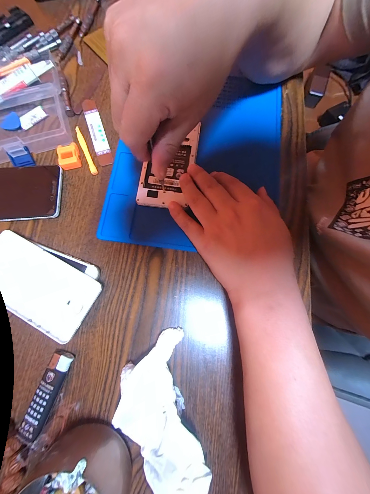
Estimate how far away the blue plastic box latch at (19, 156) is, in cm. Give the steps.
Edges: (13, 142), (25, 167)
Real size parallel to the image plane ≈ 3.7 cm
Size in pixels = √((25 − 13)² + (167 − 142)²) = 28 px
Focal length ≈ 180 px
Distance from the camera = focal length × real size / size in pixels = 180 × 3.7 / 28 = 23.8 cm
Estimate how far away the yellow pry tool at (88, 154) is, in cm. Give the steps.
Edges: (75, 127), (95, 175)
Real size parallel to the image plane ≈ 7.4 cm
Size in pixels = √((95 − 75)² + (175 − 127)²) = 52 px
Distance from the camera = focal length × real size / size in pixels = 180 × 7.4 / 52 = 25.6 cm
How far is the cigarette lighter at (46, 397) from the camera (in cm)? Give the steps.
Edges: (67, 351), (24, 444)
Real size parallel to the image plane ≈ 10.7 cm
Size in pixels = √((67 − 24)² + (444 − 351)²) = 102 px
Distance from the camera = focal length × real size / size in pixels = 180 × 10.7 / 102 = 18.9 cm
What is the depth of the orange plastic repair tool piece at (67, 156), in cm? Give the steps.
Edges: (66, 145), (71, 170)
Real size parallel to the image plane ≈ 3.5 cm
Size in pixels = √((71 − 66)² + (170 − 145)²) = 25 px
Distance from the camera = focal length × real size / size in pixels = 180 × 3.5 / 25 = 25.2 cm
